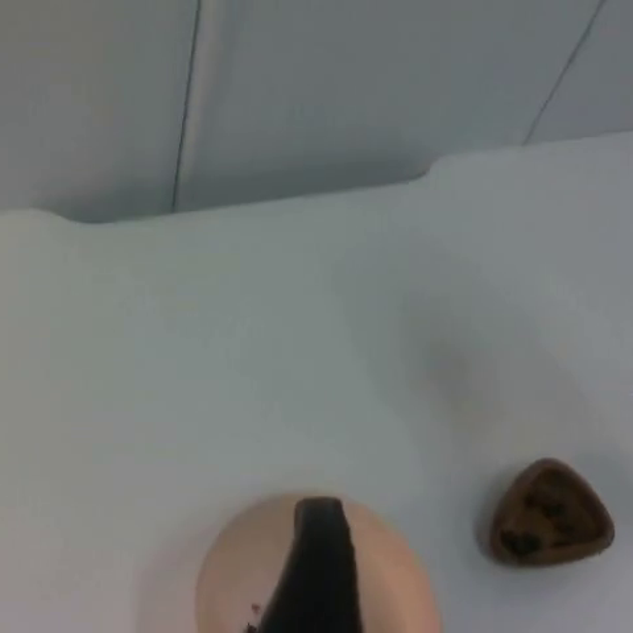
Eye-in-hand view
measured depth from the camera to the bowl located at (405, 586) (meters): 0.49
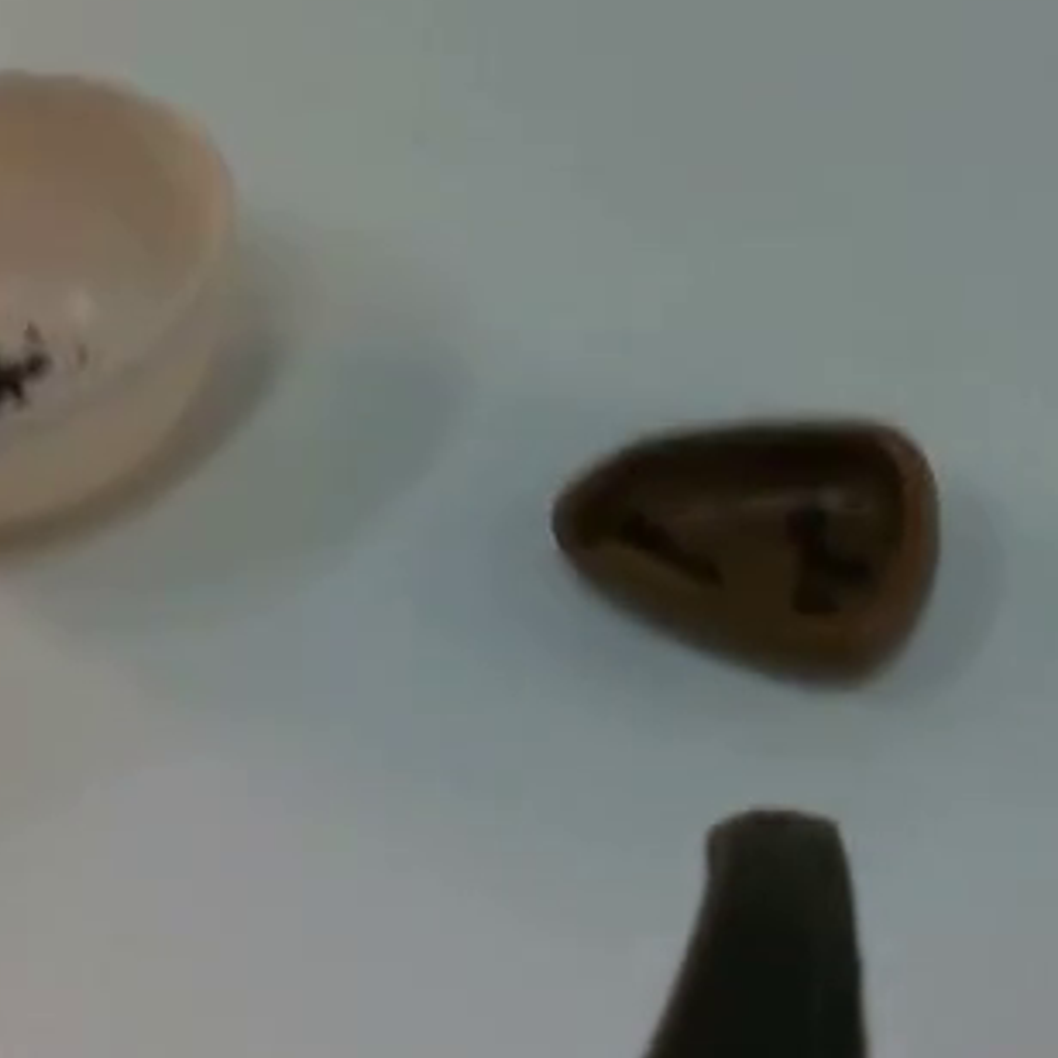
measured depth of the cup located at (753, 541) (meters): 0.53
